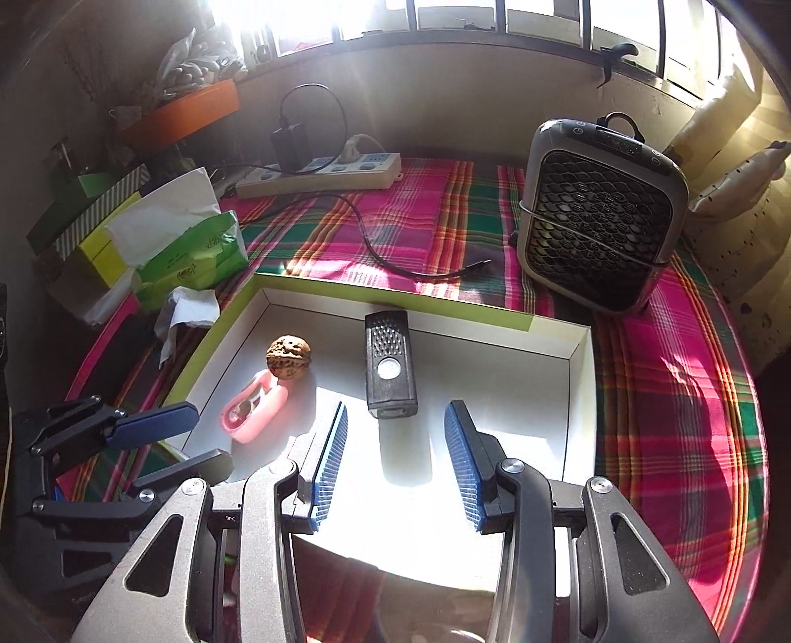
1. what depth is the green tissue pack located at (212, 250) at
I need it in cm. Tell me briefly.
Its depth is about 25.2 centimetres.
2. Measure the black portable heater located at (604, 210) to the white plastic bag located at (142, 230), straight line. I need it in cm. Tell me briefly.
They're about 39.3 centimetres apart.
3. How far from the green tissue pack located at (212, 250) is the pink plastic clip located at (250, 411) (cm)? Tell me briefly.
Around 17.7 centimetres.
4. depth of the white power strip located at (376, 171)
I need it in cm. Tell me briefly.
About 34.0 centimetres.
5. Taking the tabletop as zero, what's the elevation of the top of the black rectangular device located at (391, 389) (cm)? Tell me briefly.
It reaches 2.5 centimetres.
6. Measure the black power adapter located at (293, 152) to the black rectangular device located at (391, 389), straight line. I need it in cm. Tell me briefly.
~36.9 centimetres
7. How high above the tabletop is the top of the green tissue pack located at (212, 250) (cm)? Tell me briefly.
Its top is 4.7 centimetres up.
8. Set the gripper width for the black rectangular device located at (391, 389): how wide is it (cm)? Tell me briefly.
Around 2.6 centimetres across.
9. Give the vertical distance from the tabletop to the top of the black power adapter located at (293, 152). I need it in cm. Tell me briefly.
It reaches 9.0 centimetres.
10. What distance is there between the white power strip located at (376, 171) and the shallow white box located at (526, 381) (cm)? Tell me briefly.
About 30.1 centimetres, straight-line.
